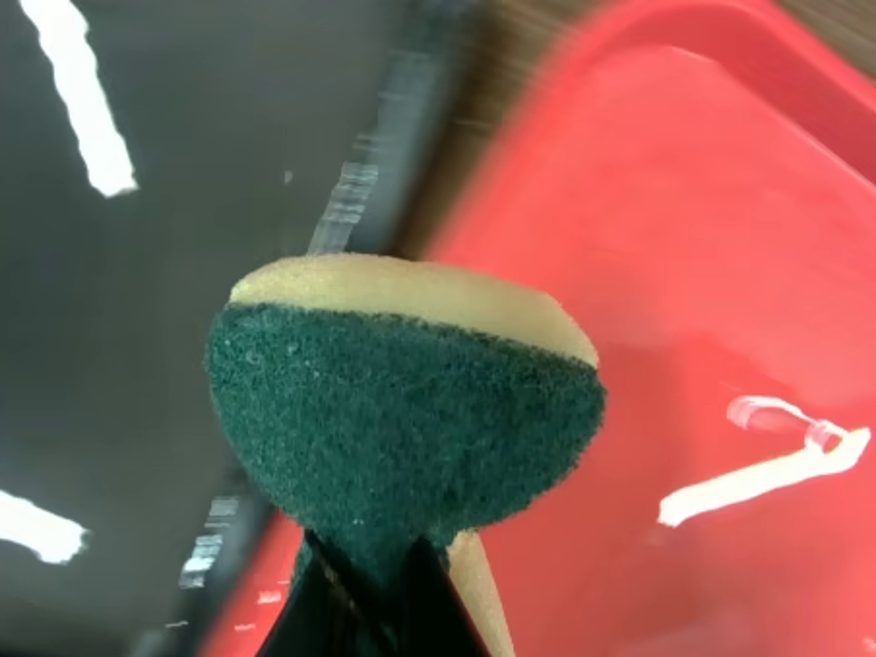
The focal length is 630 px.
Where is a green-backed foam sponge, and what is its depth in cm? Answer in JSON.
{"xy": [409, 394], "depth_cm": 8.3}
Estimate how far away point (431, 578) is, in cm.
7.8
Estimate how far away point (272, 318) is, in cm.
8.5
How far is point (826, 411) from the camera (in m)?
0.220
